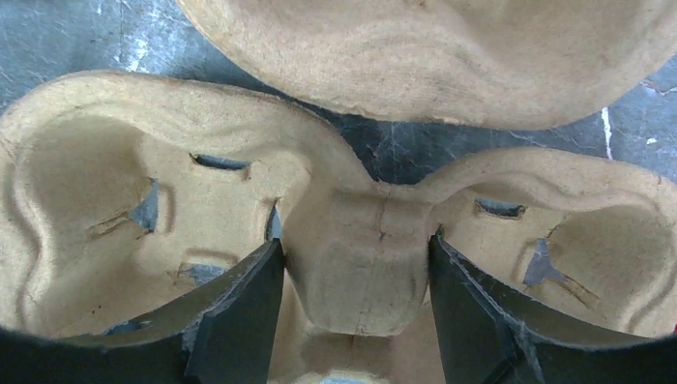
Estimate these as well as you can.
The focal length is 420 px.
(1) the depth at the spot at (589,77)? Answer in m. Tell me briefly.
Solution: In this image, the depth of the spot at (589,77) is roughly 0.079m.
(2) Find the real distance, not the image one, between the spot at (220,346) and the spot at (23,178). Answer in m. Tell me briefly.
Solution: distance from the spot at (220,346) to the spot at (23,178) is roughly 0.084m
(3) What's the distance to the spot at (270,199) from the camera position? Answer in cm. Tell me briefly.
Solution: From the lens, the spot at (270,199) is about 16.1cm away.
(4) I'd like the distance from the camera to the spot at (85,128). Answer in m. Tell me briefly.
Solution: The spot at (85,128) lies at roughly 0.126m from the camera.
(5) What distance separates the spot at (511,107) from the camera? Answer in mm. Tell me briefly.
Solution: The distance from the camera to the spot at (511,107) is 79mm.
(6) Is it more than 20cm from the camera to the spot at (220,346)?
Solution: no
